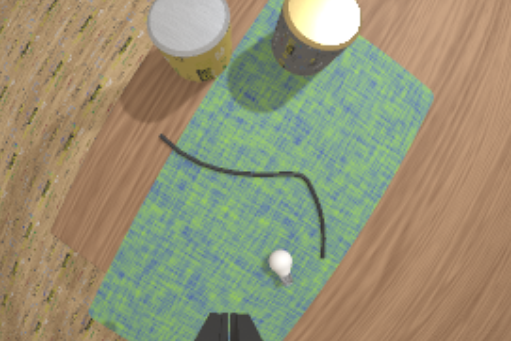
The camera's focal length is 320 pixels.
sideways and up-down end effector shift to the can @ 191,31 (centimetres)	3.4 to the left, then 15.7 up
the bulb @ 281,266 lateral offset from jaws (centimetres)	5.7 to the right
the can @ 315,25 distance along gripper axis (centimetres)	17.1
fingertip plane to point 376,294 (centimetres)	27.6
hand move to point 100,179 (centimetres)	16.2 to the left, then 1.9 up, then 28.3 forward
